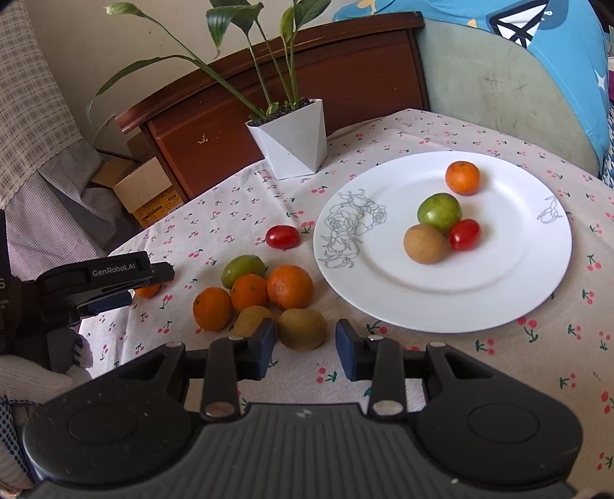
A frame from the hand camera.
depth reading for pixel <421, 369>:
8.4cm.
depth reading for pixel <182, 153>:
36.6cm.
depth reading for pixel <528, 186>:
17.8cm.
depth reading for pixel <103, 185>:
46.8cm.
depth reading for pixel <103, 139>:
61.7cm.
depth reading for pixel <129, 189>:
47.5cm.
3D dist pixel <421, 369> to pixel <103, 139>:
89.0cm.
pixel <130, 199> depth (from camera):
48.3cm.
